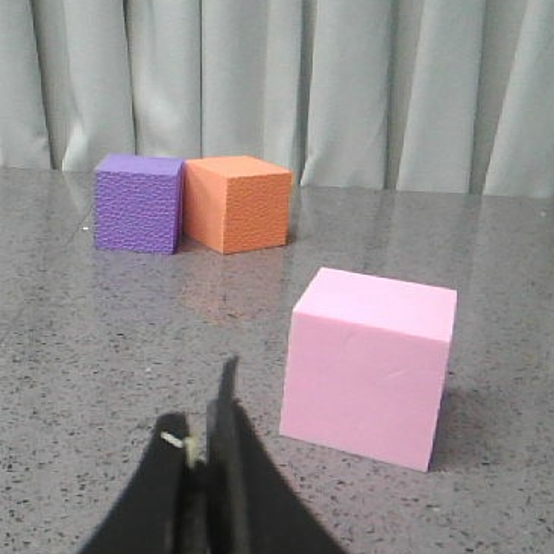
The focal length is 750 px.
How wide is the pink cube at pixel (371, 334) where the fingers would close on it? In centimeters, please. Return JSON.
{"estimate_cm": 6.1}

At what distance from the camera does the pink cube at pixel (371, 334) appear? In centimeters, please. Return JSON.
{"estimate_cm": 29.6}

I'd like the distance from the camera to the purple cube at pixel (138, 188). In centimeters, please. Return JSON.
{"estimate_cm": 53.3}

